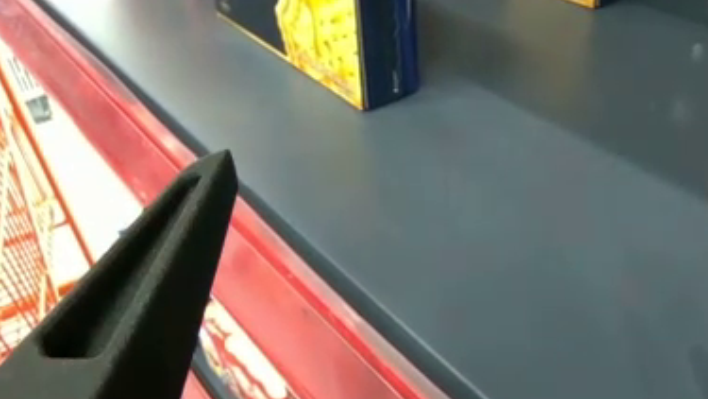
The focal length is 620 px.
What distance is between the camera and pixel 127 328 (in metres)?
0.08

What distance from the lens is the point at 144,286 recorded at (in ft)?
0.29

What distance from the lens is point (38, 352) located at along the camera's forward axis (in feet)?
0.26

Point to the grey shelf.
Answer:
(588, 231)

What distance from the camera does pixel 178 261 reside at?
97 millimetres

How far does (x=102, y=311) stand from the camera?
9.0 cm

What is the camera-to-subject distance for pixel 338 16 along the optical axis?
309mm

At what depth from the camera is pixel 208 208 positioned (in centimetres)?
11.0

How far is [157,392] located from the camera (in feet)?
0.29
